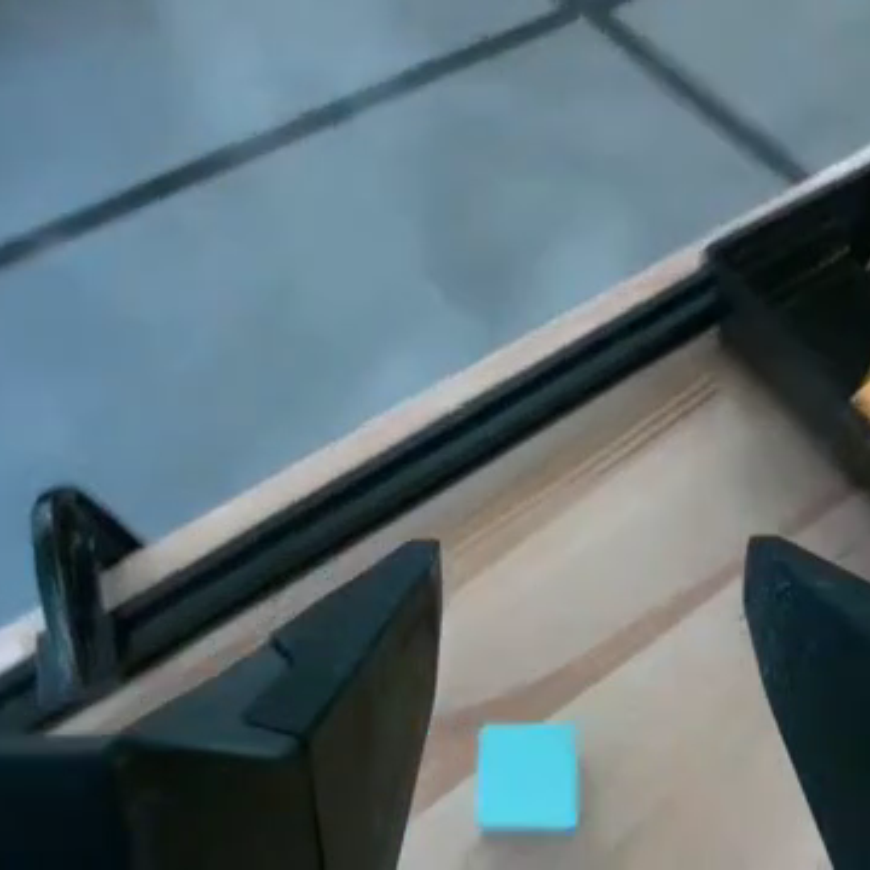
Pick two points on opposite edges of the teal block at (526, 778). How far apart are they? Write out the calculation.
Actual size ~ 3.2 cm
Opposite edges: (474, 778), (581, 778)
Size in the image = 581 - 474 = 107 px
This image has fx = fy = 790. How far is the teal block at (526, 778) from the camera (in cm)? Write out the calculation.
Depth = focal length * actual size / size in the image = 790 * 3.2 / 107 = 23.6 cm
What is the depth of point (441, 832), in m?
0.25
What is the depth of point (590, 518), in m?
0.31
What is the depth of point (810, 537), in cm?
30.8
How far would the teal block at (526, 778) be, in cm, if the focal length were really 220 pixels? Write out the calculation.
Depth = focal length * actual size / size in the image = 220 * 3.2 / 107 = 6.6 cm
